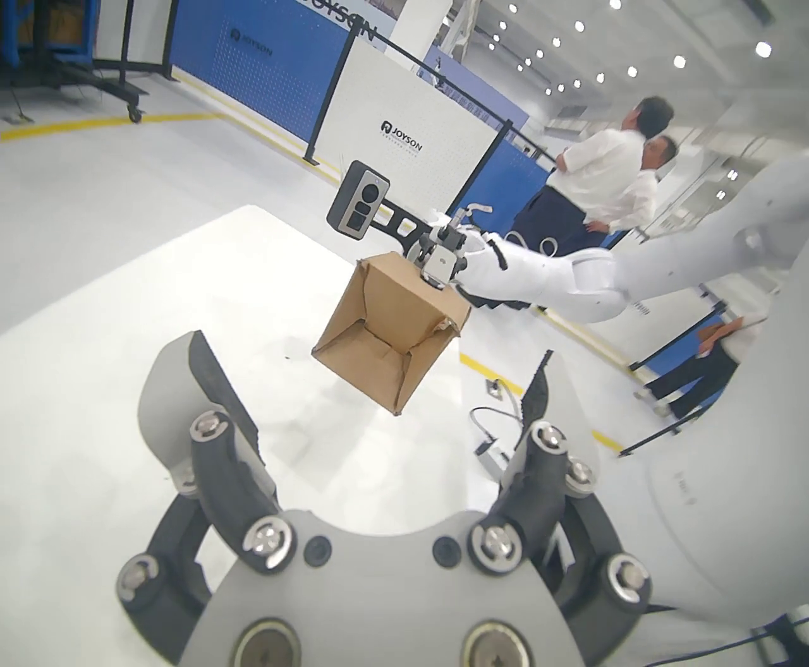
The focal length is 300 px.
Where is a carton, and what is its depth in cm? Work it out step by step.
Pixel: (385, 316)
Endpoints: (342, 295), (435, 361)
Apparent size = sqrt((435 - 342)**2 + (361 - 295)**2) = 114 px
Actual size ~ 7.4 cm
Distance = focal length * actual size / apparent size = 300 * 7.4 / 114 = 19.5 cm
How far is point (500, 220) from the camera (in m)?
2.880
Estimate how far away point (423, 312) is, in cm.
18.8
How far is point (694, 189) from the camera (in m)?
4.370
